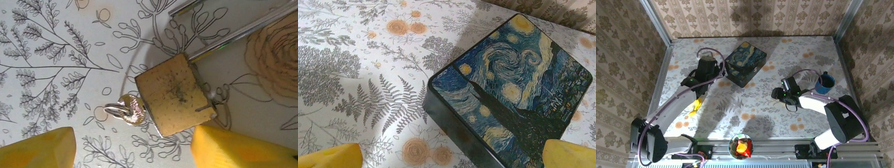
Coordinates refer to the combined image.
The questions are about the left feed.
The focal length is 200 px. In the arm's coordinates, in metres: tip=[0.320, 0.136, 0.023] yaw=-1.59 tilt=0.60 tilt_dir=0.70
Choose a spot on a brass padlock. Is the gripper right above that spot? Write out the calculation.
Brass padlock: at (176, 93)
Spot straight below the gripper: (144, 128)
Gap right in the image ≈ 0.020 m
Gap up in the image ≈ 0.020 m
Image right, in the arm's axes = (cos(yaw), sin(yaw)) = (cos(-1.59), sin(-1.59)) = (-0.019, -1.000)
Image up, in the arm's axes = (-sin(yaw), cos(yaw)) = (1.000, -0.019)
Move = gap right × image right + gap up × image up = 0.020 × (-0.019, -1.000) + 0.020 × (1.000, -0.019) = (0.020, -0.020) m
Goal = tip + move = (0.320, 0.136) + (0.020, -0.020) = (0.340, 0.116) m
Length of the move = √(0.020² + (-0.020)²) = 0.028 m
Lined up (within 0.02 m)? 0.028 ≥ 0.02, so no
